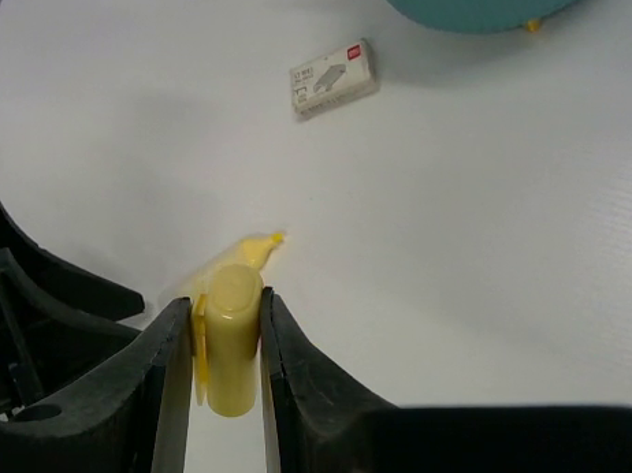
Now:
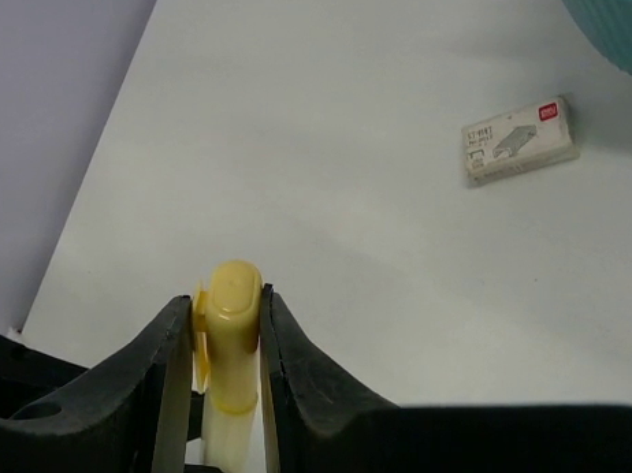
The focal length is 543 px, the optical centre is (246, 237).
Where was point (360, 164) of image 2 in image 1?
[207, 112]
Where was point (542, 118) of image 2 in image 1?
[349, 57]
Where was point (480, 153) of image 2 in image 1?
[304, 90]
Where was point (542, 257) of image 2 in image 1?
[355, 173]
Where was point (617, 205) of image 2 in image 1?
[407, 125]
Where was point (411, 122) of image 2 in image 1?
[248, 71]
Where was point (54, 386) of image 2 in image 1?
moved
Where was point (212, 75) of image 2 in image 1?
[65, 42]
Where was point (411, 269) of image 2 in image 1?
[254, 199]
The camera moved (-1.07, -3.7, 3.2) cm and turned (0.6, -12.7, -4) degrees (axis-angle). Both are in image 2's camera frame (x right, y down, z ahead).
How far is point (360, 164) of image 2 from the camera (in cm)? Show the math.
Match in image 1: (207, 112)
Lens distortion: small
Corrected for the turn = (207, 112) rotated by (-0.6, 12.7, 4) degrees = (337, 119)
Disparity in y = 119 - 164 = -45 px
Pixels from centre = 119 - 237 = -118 px
Depth = (focal length * move down - pixels from centre * move ahead) / disparity = (543 * (-3.7) - (-118) * 3.2) / (-45) = (-2009.1 - (-377.6)) / (-45) = -1631.5 / (-45) = 36.3 cm
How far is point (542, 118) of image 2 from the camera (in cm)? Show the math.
Match in image 1: (349, 57)
Lens distortion: small
Corrected for the turn = (349, 57) rotated by (-0.6, 12.7, 4) degrees = (494, 63)
Disparity in y = 63 - 118 = -55 px
Pixels from centre = 63 - 237 = -174 px
Depth = (focal length * move down - pixels from centre * move ahead) / disparity = (543 * (-3.7) - (-174) * 3.2) / (-55) = (-2009.1 - (-556.8)) / (-55) = -1452.3 / (-55) = 26.4 cm
